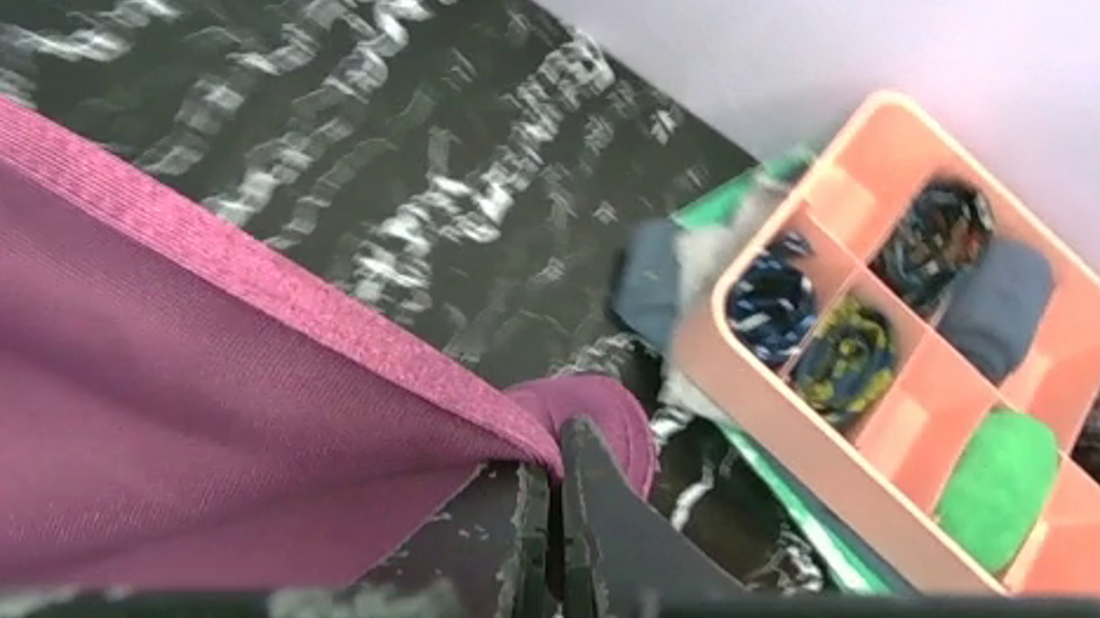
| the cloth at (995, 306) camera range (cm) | 58.1 |
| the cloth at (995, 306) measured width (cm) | 5.7 |
